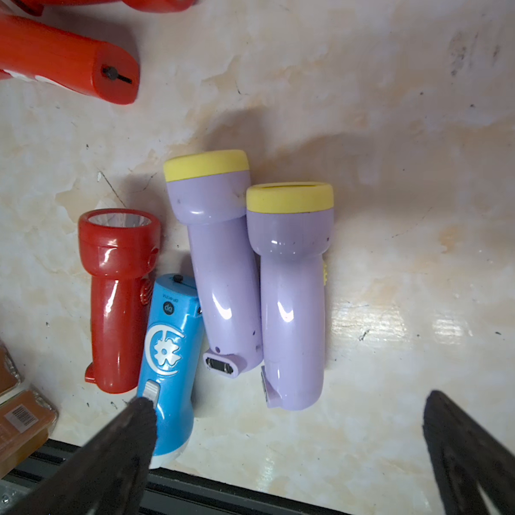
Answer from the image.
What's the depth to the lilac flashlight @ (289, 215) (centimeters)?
13.6 cm
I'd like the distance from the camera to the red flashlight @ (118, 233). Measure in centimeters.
16.9 cm
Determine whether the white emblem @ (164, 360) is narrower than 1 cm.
no
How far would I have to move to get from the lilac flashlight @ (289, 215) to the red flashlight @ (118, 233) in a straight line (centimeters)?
10.5 cm
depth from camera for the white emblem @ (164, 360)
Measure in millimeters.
185 mm
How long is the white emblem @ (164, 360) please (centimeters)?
3.2 cm
